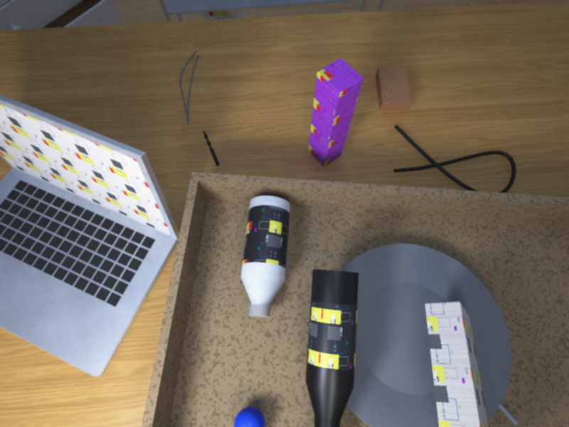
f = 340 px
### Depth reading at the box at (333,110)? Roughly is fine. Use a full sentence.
The distance from the camera to the box at (333,110) is 46 cm.

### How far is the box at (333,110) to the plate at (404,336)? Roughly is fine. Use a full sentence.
The box at (333,110) and the plate at (404,336) sit about 33 cm from each other.

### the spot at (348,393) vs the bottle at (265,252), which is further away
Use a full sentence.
Given the spot at (348,393) and the bottle at (265,252), the farther one from the lens is the bottle at (265,252).

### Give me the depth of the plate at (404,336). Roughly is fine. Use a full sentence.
The plate at (404,336) lies at roughly 49 cm from the camera.

